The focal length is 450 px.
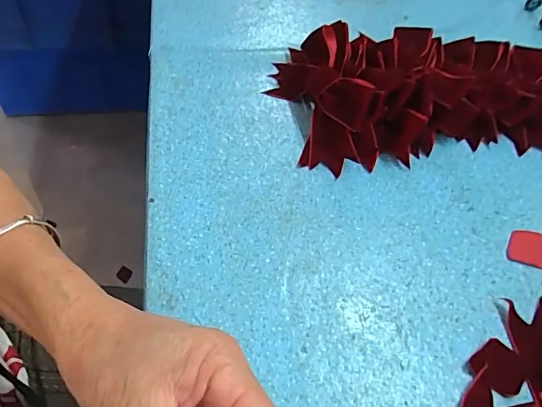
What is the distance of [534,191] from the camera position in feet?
1.403

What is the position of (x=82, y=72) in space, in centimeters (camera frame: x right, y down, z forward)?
(-52.8, -36.8, 121.7)

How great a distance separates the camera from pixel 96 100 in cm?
129.8

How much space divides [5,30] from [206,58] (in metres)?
0.938

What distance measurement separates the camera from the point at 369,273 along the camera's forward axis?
352 mm

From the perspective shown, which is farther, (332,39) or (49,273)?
(332,39)

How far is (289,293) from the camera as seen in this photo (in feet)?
1.090

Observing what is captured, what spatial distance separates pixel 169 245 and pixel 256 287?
0.074 meters

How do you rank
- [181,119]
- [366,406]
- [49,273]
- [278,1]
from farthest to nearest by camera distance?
[278,1] → [181,119] → [366,406] → [49,273]

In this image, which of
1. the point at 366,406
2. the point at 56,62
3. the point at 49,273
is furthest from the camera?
the point at 56,62

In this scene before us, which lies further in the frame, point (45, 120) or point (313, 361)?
point (45, 120)

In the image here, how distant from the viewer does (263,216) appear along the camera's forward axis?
0.370 meters

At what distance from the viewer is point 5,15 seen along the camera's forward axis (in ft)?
3.575

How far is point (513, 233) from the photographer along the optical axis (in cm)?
39.2

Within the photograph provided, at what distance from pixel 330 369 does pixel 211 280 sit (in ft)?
0.337

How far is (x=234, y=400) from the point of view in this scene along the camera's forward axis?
0.621 feet

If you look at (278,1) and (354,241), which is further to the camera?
(278,1)

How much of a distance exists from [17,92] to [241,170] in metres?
1.163

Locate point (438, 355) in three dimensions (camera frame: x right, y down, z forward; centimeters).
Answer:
(11.5, 10.5, 32.0)

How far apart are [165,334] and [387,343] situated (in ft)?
0.597

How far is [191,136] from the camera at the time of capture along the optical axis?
41.3 centimetres

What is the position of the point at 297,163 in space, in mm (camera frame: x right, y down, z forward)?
(23, -37, 409)

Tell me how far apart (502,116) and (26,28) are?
115.0cm
